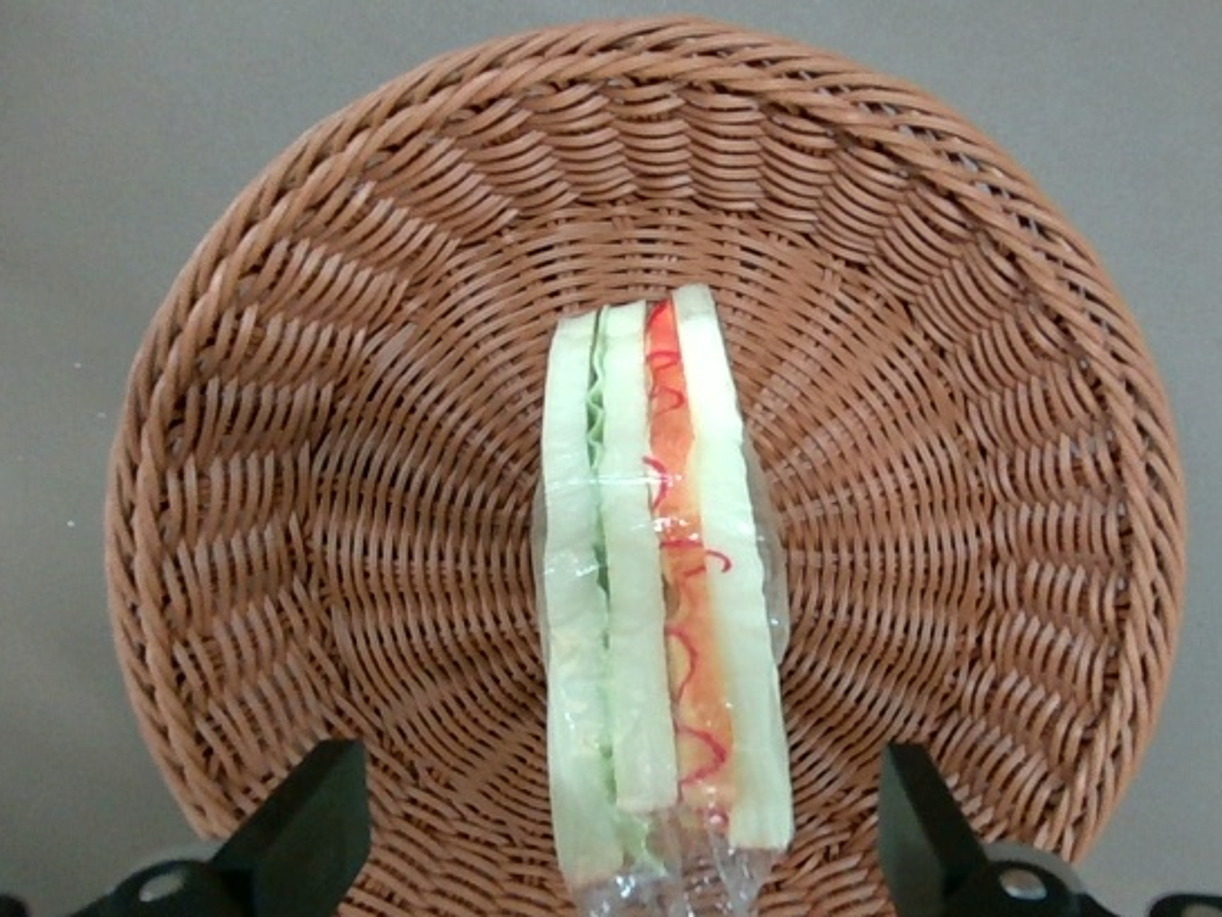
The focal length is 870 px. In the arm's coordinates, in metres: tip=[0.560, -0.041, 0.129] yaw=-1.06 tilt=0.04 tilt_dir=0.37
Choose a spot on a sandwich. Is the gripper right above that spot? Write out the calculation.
Sandwich: at (653, 601)
Spot straight below the gripper: (631, 745)
Offset right in the picture ~ 0.005 m
Offset up in the picture ~ 0.023 m
Picture right, in the arm's axes = (cos(yaw), sin(yaw)) = (cos(-1.06), sin(-1.06)) = (0.489, -0.872)
Picture up, in the arm's axes = (-sin(yaw), cos(yaw)) = (0.872, 0.489)
Move = offset right * picture right + offset up * picture up = 0.005 * (0.489, -0.872) + 0.023 * (0.872, 0.489) = (0.023, 0.007) m
Target = tip + move = (0.560, -0.041) + (0.023, 0.007) = (0.583, -0.034) m
Length of the move = sqrt(0.023**2 + 0.007**2) = 0.024 m
Lined up (within 0.02 m)? 0.024 >= 0.02, so no
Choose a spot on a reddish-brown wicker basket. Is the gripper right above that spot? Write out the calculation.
Reddish-brown wicker basket: at (263, 489)
Spot straight below the gripper: (631, 745)
Offset right in the picture ~ -0.116 m
Offset up in the picture ~ 0.036 m
Picture right, in the arm's axes = (cos(yaw), sin(yaw)) = (cos(-1.06), sin(-1.06)) = (0.489, -0.872)
Picture up, in the arm's axes = (-sin(yaw), cos(yaw)) = (0.872, 0.489)
Move = offset right * picture right + offset up * picture up = -0.116 * (0.489, -0.872) + 0.036 * (0.872, 0.489) = (-0.025, 0.119) m
Target = tip + move = (0.560, -0.041) + (-0.025, 0.119) = (0.535, 0.078) m
Length of the move = sqrt((-0.025)**2 + 0.119**2) = 0.122 m
Lined up (within 0.02 m)? 0.122 >= 0.02, so no
